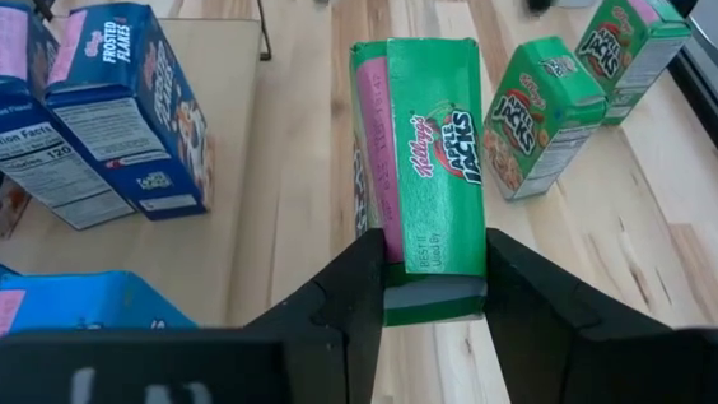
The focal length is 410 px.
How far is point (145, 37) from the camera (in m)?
0.222
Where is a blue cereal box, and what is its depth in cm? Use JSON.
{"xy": [122, 102], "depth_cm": 20.2}
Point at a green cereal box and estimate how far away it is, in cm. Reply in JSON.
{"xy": [414, 74], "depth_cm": 11.1}
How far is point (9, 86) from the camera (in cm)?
19.2
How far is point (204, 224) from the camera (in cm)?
29.6
